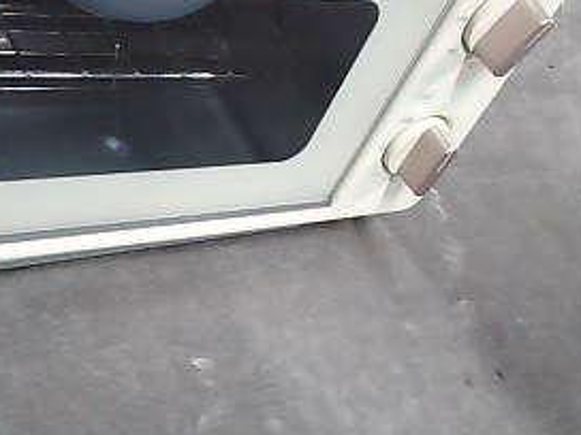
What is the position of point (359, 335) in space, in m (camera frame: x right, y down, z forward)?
(0.036, 0.061, 0.498)

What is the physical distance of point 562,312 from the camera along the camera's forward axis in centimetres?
58.4

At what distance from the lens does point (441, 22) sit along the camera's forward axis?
1.381 ft

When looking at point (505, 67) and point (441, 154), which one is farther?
point (441, 154)

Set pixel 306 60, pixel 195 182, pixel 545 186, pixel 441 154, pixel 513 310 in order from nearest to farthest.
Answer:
pixel 306 60, pixel 195 182, pixel 441 154, pixel 513 310, pixel 545 186

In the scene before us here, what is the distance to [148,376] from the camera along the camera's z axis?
426 mm

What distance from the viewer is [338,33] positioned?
40.3 centimetres

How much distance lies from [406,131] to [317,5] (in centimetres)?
10.8

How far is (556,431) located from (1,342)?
0.954ft

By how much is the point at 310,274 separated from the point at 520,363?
0.426 feet

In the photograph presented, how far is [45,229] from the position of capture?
40.8 centimetres

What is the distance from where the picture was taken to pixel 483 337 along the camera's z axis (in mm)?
538

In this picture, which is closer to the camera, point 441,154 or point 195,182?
point 195,182

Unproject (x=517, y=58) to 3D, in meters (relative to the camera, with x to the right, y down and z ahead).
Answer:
(0.099, -0.069, 0.433)

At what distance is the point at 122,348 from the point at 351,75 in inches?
6.18

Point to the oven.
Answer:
(75,67)

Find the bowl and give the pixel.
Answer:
(137, 5)

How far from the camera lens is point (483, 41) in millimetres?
430

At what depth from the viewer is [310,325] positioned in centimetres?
48.9
